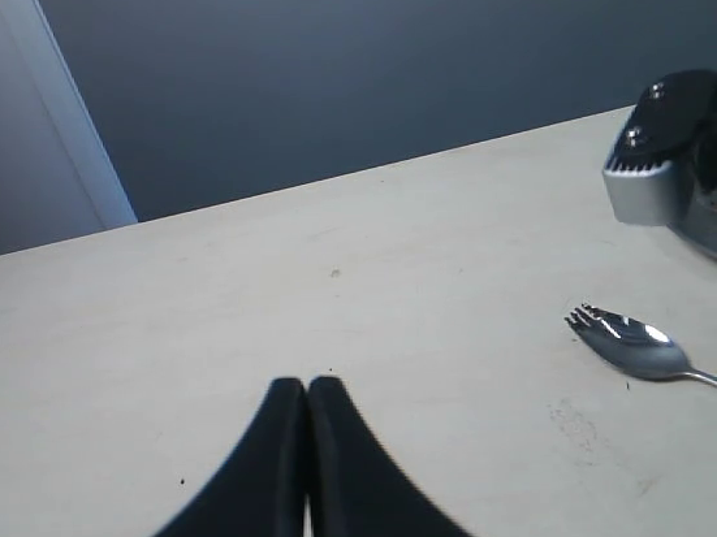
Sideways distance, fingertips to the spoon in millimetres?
right 191 mm
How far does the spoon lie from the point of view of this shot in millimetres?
372 mm
